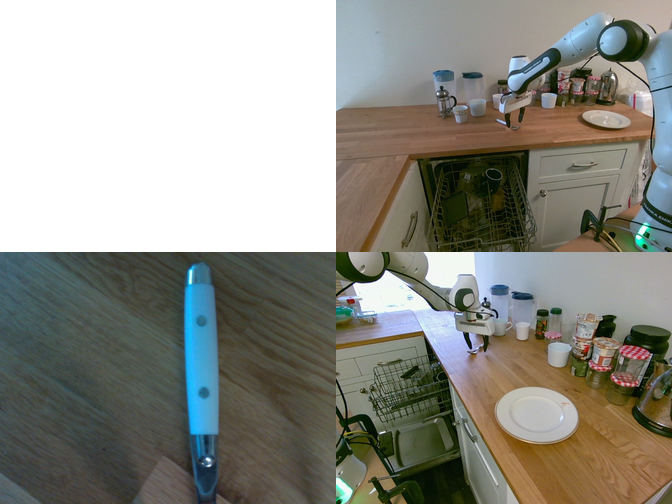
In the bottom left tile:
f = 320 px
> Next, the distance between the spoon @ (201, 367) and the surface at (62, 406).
Around 0.072 m.
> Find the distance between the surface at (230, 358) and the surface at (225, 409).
Around 0.027 m.
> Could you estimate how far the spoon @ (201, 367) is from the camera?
Around 0.151 m.
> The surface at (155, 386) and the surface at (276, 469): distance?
Around 0.073 m.
